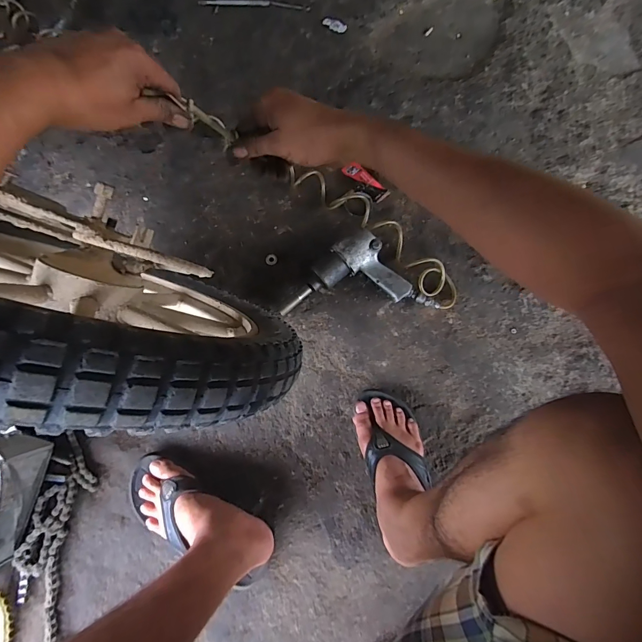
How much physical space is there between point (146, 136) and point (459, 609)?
1082 millimetres

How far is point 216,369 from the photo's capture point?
30.5cm

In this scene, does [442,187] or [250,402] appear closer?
[442,187]

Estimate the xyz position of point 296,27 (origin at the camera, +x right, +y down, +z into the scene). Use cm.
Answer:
(-7.1, -84.8, 101.2)

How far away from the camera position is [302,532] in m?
0.678

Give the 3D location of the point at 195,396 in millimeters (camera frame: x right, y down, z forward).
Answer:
(-99, 59, 295)

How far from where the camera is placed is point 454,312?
76.3 centimetres

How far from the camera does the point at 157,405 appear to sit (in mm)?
276

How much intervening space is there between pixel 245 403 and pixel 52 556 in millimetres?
613

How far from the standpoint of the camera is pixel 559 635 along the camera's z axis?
225mm

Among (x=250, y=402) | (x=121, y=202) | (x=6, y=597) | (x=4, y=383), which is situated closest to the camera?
(x=4, y=383)

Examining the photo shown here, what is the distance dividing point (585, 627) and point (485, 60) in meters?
1.227

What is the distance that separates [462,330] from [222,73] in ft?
2.973

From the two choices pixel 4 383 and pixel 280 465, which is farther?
pixel 280 465

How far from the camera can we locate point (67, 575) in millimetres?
670

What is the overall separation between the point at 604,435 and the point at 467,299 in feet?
1.909

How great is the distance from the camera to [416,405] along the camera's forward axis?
71.7 centimetres

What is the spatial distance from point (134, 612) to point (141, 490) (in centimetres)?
29.6

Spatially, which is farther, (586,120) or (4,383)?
(586,120)

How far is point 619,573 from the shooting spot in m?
0.202

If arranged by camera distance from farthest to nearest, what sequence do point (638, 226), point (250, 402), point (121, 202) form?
point (121, 202), point (250, 402), point (638, 226)

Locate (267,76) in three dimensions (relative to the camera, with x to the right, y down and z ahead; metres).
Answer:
(-0.143, -0.656, 0.946)

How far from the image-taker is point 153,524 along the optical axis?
0.644 m
